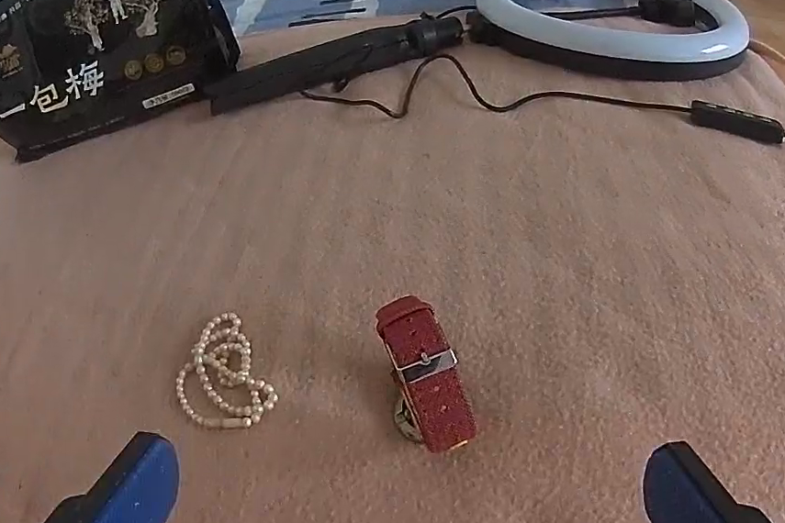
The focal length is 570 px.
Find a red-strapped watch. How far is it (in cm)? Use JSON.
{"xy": [427, 388], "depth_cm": 18.5}
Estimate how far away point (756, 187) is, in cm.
29.1
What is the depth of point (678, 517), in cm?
8.8
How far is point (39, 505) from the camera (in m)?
0.212
